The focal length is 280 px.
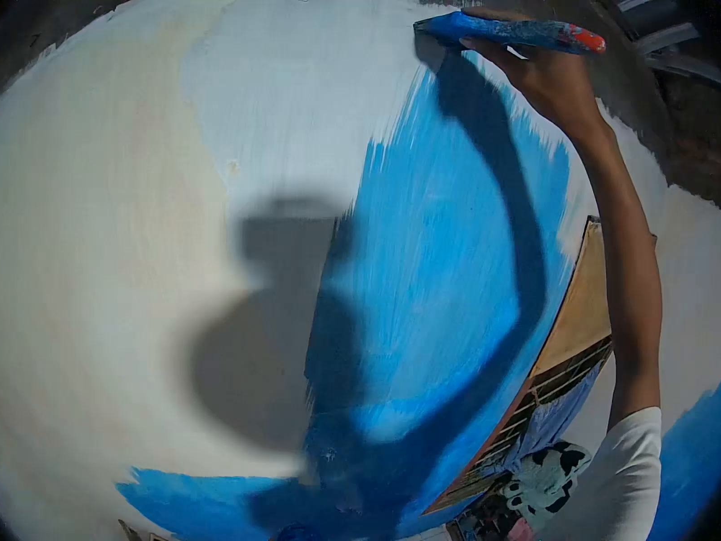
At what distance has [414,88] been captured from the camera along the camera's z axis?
0.245 meters

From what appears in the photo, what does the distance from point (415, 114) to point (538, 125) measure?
208 millimetres

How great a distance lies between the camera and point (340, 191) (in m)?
0.274

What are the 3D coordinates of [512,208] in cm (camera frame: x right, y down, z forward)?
(21.5, -8.7, 34.2)

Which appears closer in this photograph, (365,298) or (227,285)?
(227,285)

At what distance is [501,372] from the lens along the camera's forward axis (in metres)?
0.512

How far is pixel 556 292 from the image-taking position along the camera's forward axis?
45.6cm

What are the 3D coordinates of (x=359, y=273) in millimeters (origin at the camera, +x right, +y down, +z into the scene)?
(-1, 3, 318)

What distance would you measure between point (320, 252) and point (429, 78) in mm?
232

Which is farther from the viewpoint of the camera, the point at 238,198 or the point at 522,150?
the point at 522,150

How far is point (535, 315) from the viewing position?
1.518ft

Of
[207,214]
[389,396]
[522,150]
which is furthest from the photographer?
[389,396]

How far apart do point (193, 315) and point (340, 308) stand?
178mm

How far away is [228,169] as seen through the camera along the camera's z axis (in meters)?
0.232

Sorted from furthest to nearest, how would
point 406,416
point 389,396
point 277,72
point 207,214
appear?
point 406,416, point 389,396, point 207,214, point 277,72

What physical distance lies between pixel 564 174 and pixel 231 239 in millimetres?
491

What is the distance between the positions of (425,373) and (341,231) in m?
0.284

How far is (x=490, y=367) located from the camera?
0.490m

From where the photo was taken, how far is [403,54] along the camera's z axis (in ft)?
0.742

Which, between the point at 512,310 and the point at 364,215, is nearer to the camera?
the point at 364,215

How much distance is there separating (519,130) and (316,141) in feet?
0.893

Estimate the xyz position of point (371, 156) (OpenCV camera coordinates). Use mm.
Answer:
(12, -116, 267)

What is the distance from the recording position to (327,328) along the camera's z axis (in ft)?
1.107
